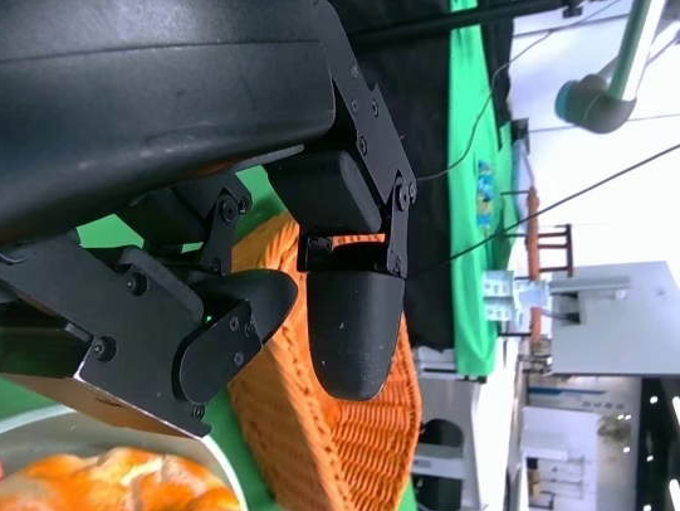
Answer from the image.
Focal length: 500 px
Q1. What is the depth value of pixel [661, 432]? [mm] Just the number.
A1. 4560

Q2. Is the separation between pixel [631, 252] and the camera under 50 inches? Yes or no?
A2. No

